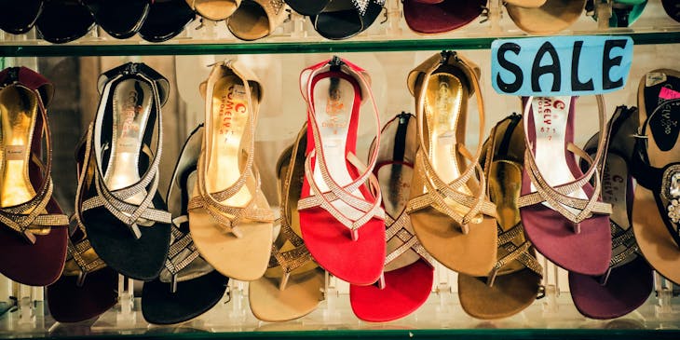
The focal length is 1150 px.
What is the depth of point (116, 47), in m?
1.219
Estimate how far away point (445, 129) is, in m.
1.239
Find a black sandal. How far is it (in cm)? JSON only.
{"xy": [127, 178], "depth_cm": 122.3}
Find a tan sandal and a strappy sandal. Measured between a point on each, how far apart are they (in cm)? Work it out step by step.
Tan sandal: at (445, 174), depth ≈ 122.6 cm
Strappy sandal: at (341, 176), depth ≈ 123.5 cm
Gap in the image plane ≈ 11.1 cm
Depth gap = 123.5 − 122.6 = 0.9 cm
Distance = √(gap in the image plane² + depth gap²) = √(11.1² + 0.9²) = 11.1 cm
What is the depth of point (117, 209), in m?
1.163
